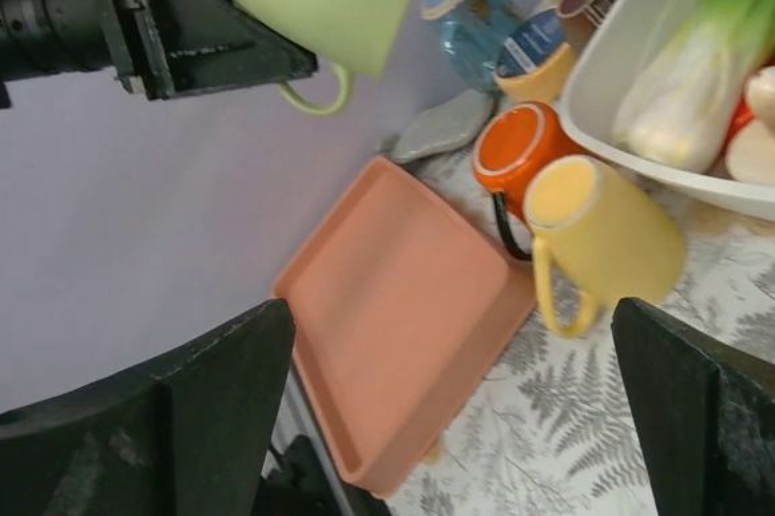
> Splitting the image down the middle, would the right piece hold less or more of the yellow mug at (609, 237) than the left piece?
More
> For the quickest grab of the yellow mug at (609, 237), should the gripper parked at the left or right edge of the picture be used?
Right
